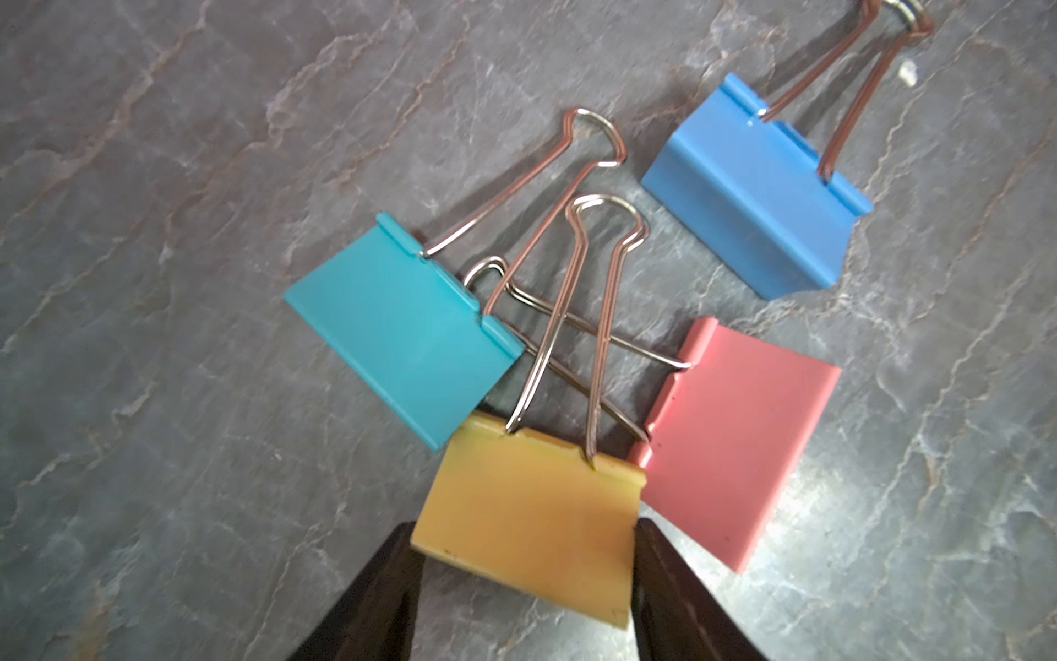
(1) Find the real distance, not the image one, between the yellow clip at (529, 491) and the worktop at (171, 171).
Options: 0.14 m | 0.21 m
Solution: 0.14 m
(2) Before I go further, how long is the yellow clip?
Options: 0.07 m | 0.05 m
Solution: 0.05 m
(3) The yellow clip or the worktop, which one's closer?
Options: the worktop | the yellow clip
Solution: the yellow clip
